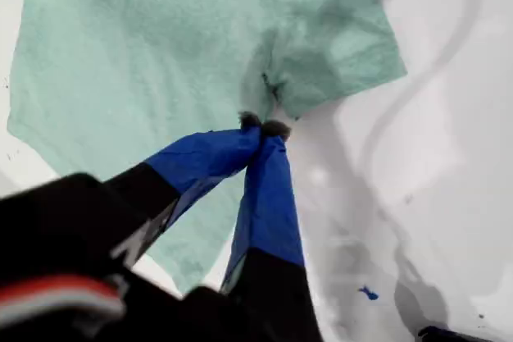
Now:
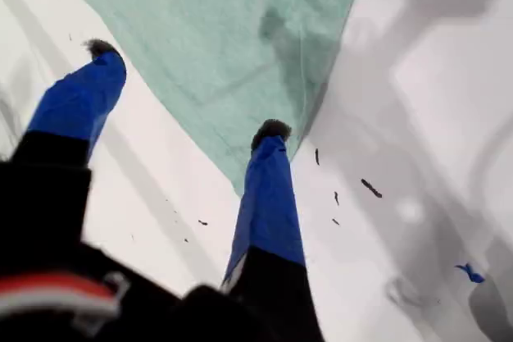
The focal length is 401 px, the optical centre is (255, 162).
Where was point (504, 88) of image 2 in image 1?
[332, 128]
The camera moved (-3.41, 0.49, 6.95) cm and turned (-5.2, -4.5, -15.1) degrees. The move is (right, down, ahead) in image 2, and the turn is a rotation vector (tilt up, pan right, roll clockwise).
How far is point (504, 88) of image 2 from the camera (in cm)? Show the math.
Match in image 1: (332, 128)
Lens distortion: small
Without the rotation = (332, 128) rotated by (5.2, 4.5, 15.1) degrees = (377, 117)
Shift in x = 377 − 504 = -127 px
Pixels from centre = 377 − 255 = 122 px
Depth = (focal length × move right − pixels from centre × move ahead) / shift = (401 × (-3.41) − 122 × 6.95) / (-127) = (-1367.41 − 847.9) / (-127) = -2215.31 / (-127) = 17.4 cm
